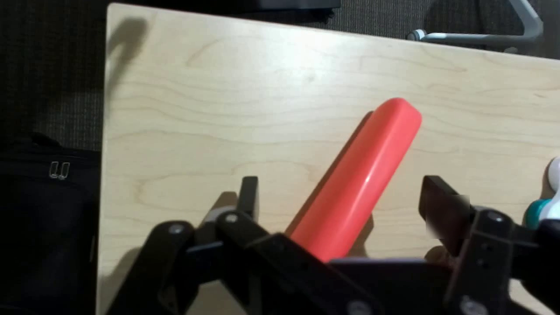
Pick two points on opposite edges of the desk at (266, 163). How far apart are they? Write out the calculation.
Actual span ≈ 29.0 cm
Endpoints: (102, 158), (542, 172)
Span in pixels = √((542 − 102)² + (172 − 158)²) = 440 px
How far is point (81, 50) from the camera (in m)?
0.90
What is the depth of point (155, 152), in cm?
17.4
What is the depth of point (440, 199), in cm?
14.3
